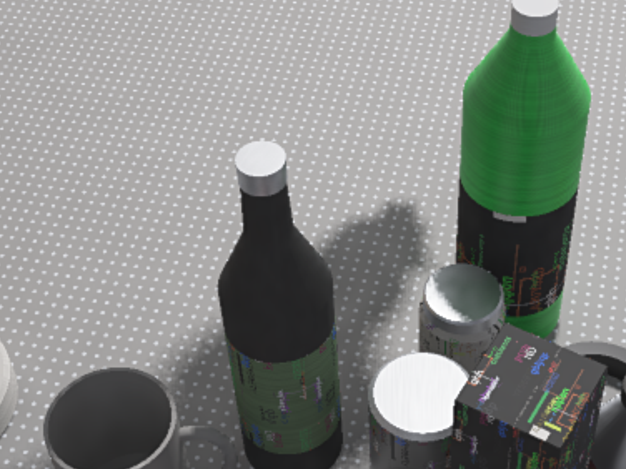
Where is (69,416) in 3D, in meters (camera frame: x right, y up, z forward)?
(-0.171, -0.128, 0.901)

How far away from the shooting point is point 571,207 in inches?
36.68

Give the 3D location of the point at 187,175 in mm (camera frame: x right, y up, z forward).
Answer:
(-116, 54, 1178)

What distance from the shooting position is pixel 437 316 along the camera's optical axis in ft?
3.017

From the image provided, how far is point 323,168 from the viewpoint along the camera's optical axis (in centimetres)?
117.5

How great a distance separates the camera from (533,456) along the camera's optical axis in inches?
28.45

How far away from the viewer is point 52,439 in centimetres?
87.6

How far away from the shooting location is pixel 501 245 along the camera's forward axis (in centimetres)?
93.7

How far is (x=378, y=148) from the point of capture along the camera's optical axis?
118.9 centimetres

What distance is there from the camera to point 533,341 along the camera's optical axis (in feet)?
2.474

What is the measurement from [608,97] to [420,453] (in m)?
0.505

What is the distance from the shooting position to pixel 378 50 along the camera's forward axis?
1284 mm

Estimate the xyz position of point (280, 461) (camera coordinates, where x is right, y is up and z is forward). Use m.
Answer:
(-0.024, -0.166, 0.930)
